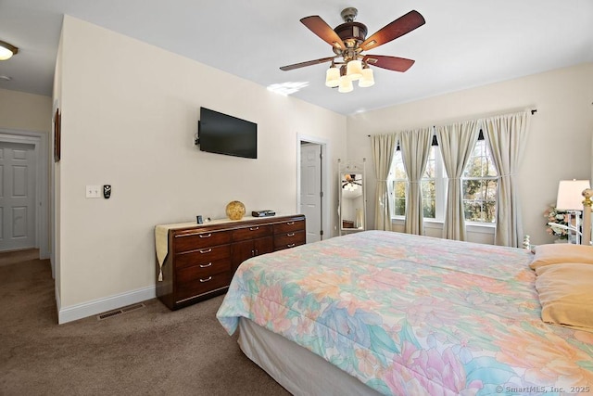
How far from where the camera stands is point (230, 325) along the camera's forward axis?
1.79 metres

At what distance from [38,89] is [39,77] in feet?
1.96

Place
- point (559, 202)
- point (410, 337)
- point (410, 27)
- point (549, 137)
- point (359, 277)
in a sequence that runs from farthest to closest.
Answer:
point (549, 137), point (559, 202), point (410, 27), point (359, 277), point (410, 337)

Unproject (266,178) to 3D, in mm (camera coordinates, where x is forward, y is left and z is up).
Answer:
(4117, 466, 301)

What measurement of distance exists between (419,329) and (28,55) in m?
4.61

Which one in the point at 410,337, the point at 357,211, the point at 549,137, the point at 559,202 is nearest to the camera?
the point at 410,337

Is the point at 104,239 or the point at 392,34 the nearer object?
the point at 392,34

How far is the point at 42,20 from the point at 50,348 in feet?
9.31

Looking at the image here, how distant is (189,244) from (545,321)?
267 cm

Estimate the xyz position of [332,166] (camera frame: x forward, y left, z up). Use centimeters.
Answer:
(517, -69, 61)

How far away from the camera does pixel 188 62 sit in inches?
126

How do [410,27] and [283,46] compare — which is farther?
[283,46]

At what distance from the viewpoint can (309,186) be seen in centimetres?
530

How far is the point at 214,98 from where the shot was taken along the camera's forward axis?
346cm

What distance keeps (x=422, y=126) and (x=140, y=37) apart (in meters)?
4.13

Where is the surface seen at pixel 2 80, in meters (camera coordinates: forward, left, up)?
(3.67, 4.06, 1.62)

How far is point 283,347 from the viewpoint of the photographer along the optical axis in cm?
155

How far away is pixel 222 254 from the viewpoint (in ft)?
9.86

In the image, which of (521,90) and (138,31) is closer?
(138,31)

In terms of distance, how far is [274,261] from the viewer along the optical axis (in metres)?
1.87

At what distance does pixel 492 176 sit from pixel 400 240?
2286 millimetres

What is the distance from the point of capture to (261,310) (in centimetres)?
162

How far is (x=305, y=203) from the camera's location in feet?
17.7
